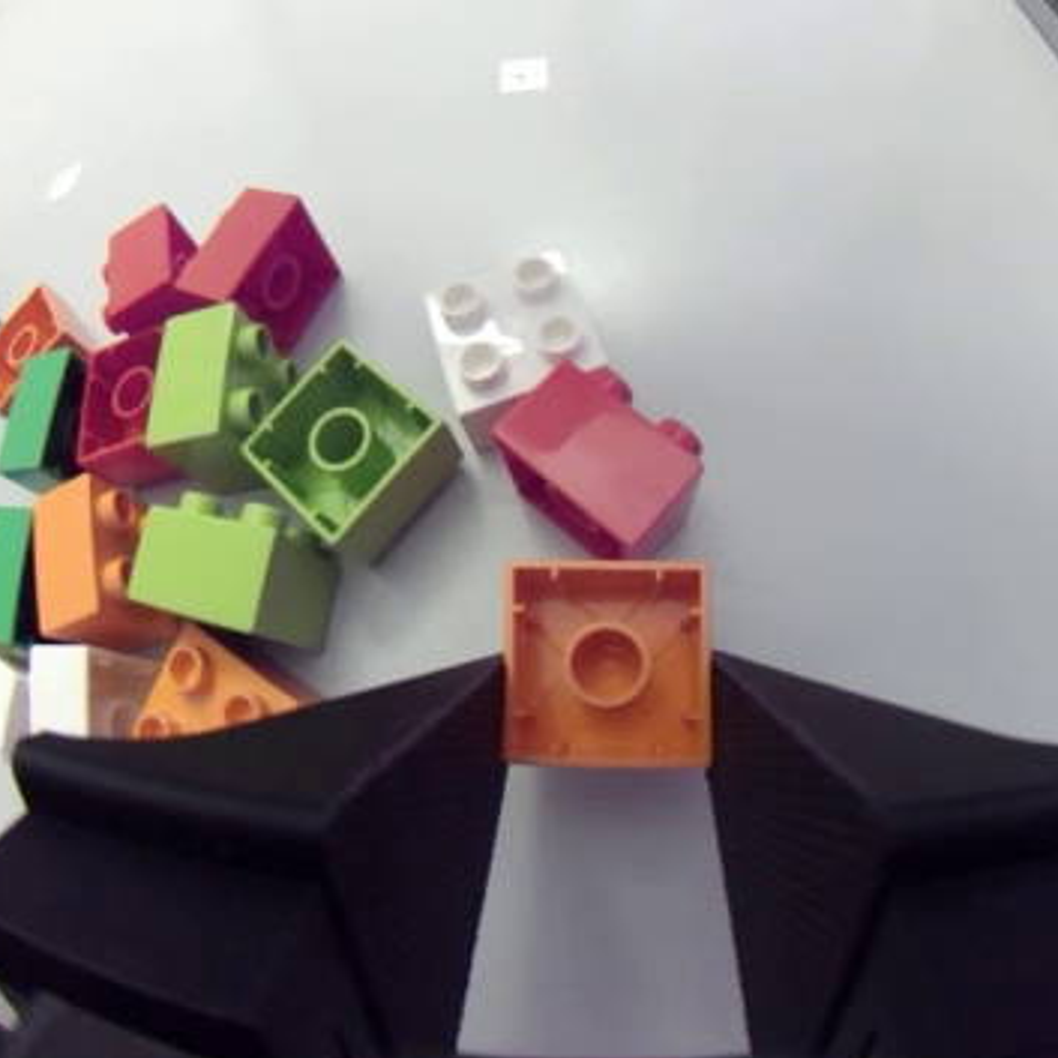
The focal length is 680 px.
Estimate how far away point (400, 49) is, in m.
0.20
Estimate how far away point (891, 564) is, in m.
0.14
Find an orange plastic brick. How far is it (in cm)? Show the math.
Pixel: (609, 645)
Edge pixels: (606, 564), (606, 765)
Size in pixels = 765 − 564 = 201 px
Actual size ≈ 3.2 cm
Depth = focal length × actual size / size in pixels = 680 × 3.2 / 201 = 10.8 cm
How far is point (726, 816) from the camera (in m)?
0.09
